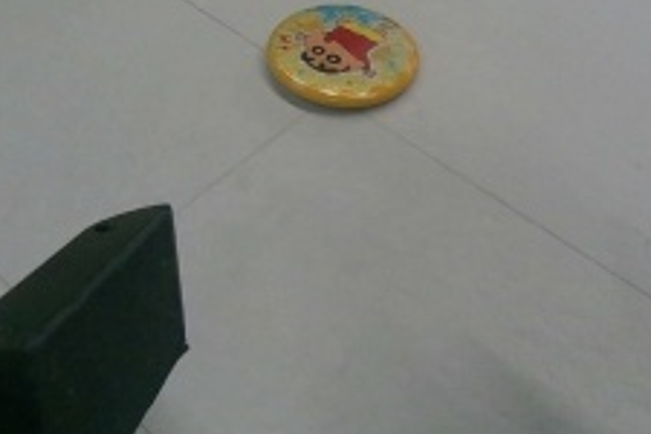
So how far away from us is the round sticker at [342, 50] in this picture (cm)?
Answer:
18.0
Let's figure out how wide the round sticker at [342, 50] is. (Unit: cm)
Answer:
4.3
